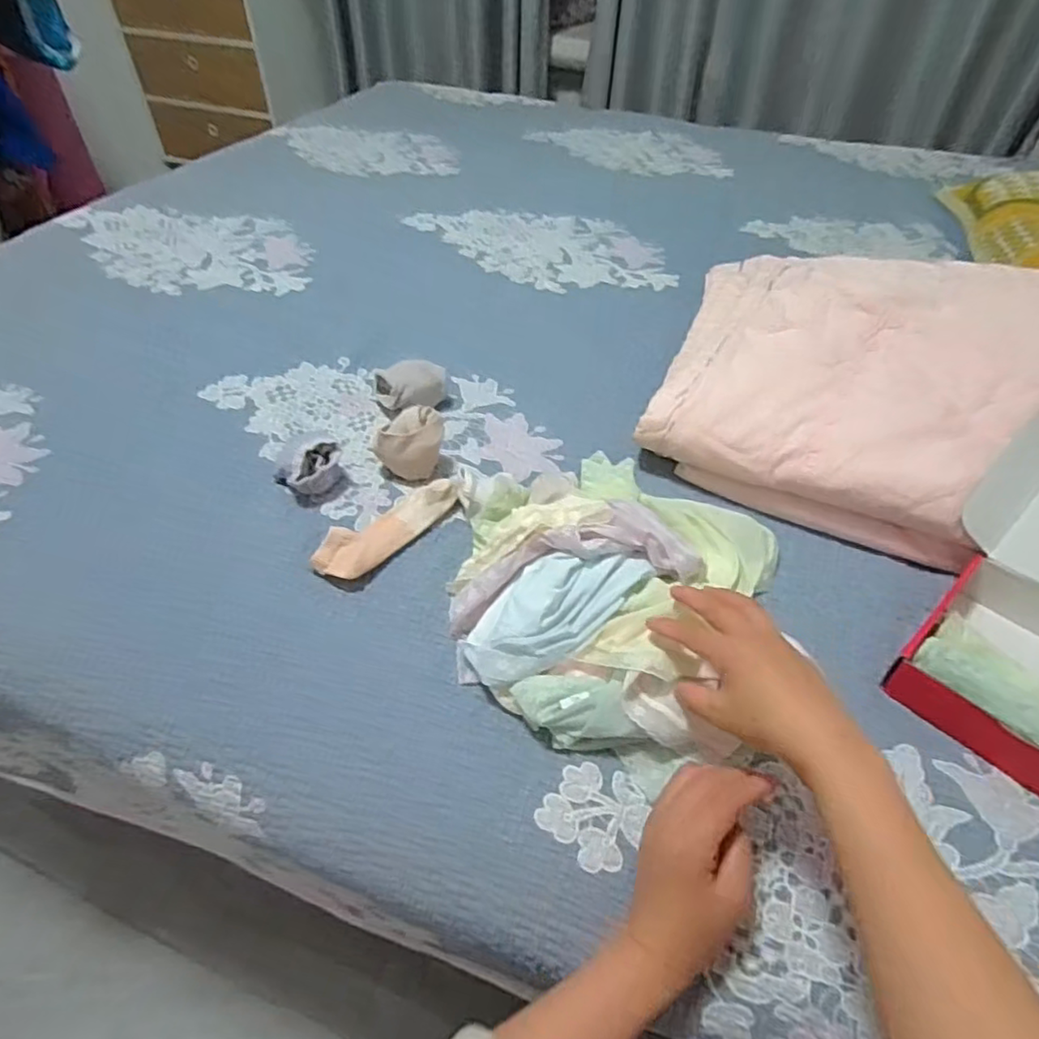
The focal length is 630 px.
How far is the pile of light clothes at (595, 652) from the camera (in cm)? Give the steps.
Endpoints: (630, 460), (633, 774)
True size ≈ 26.7 cm
Size in the image = √((633 - 630)² + (774 - 460)²) = 314 px
Depth = focal length × true size / size in the image = 630 × 26.7 / 314 = 53.6 cm
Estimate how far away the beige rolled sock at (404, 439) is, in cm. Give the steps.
Endpoints: (409, 407), (409, 483)
True size ≈ 7.7 cm
Size in the image = 483 - 407 = 76 px
Depth = focal length × true size / size in the image = 630 × 7.7 / 76 = 63.8 cm
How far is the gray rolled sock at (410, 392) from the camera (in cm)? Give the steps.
Endpoints: (373, 388), (448, 388)
True size ≈ 8.5 cm
Size in the image = 448 - 373 = 75 px
Depth = focal length × true size / size in the image = 630 × 8.5 / 75 = 71.4 cm
